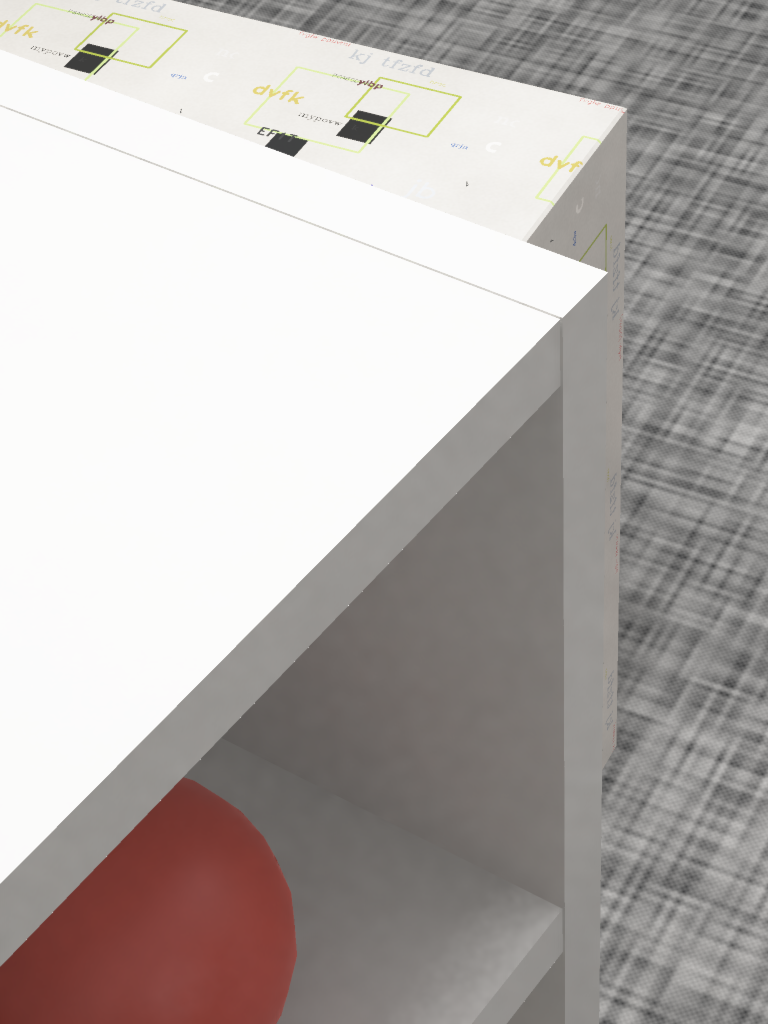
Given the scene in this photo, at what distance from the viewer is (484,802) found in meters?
0.507

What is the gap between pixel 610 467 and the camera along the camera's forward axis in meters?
0.680

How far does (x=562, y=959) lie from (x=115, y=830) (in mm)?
194

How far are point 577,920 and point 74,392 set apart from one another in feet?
0.589

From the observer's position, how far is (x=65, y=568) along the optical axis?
0.374 m

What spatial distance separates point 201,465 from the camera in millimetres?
389

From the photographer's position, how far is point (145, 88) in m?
0.626

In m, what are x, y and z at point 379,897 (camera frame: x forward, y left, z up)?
(0.518, 0.001, -0.078)

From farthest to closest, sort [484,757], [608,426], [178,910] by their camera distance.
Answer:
[608,426], [484,757], [178,910]

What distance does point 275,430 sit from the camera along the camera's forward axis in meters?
0.395

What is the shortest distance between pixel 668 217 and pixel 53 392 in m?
0.583

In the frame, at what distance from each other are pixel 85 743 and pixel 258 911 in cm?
11.8

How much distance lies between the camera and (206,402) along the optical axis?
40.0 cm

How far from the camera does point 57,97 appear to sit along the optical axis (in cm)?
46.5

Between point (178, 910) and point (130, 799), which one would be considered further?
point (178, 910)

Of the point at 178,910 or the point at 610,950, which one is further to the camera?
the point at 610,950

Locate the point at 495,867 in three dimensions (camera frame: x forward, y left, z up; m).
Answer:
(0.519, -0.023, -0.072)

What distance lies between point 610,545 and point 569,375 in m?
0.282

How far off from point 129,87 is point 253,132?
0.038 m

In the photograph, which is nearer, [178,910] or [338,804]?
[178,910]

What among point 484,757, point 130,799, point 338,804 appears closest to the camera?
point 130,799

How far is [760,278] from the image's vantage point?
0.927 m

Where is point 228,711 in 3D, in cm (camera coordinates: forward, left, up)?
(36.6, 2.2, -2.9)
